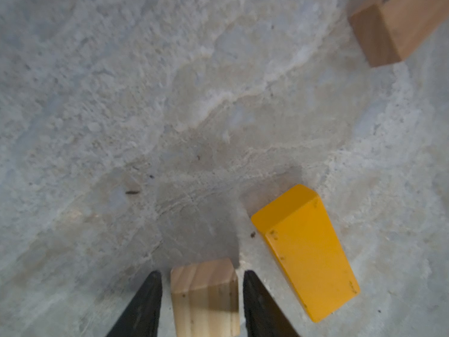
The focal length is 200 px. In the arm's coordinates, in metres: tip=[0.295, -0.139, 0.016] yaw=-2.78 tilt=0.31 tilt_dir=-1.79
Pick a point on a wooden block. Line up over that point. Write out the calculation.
Wooden block: pixel (204, 284)
Going straight down, the gripper lands at: (203, 278)
Gap right in the picture: about -0.002 m
Gap up in the picture: about 0.007 m (as if seen from straight overhead; perspective puts the point's pixel below the landing spot)
Picture right, in the arm's axes = (cos(yaw), sin(yaw)) = (cos(-2.78), sin(-2.78)) = (-0.935, -0.354)
Picture up, in the arm's axes = (-sin(yaw), cos(yaw)) = (0.354, -0.935)
Move = gap right * picture right + gap up * picture up = -0.002 * (-0.935, -0.354) + 0.007 * (0.354, -0.935) = (0.004, -0.006) m
Goal = tip + move = (0.295, -0.139) + (0.004, -0.006) = (0.299, -0.145) m
Length of the move = sqrt(0.004^2 + (-0.006)^2) = 0.007 m
Lined up to begin with (within 0.02 m)? 0.007 < 0.02, so yes
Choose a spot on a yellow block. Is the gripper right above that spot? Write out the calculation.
Yellow block: pixel (292, 223)
Going straight down, the gripper lands at: (203, 278)
Gap right in the picture: about 0.036 m
Gap up in the picture: about 0.029 m
Picture right, in the arm's axes = (cos(yaw), sin(yaw)) = (cos(-2.78), sin(-2.78)) = (-0.935, -0.354)
Picture up, in the arm's axes = (-sin(yaw), cos(yaw)) = (0.354, -0.935)
Move = gap right * picture right + gap up * picture up = 0.036 * (-0.935, -0.354) + 0.029 * (0.354, -0.935) = (-0.023, -0.040) m
Goal = tip + move = (0.295, -0.139) + (-0.023, -0.040) = (0.272, -0.179) m
Length of the move = sqrt((-0.023)^2 + (-0.040)^2) = 0.046 m
Lined up (within 0.02 m)? 0.046 >= 0.02, so no
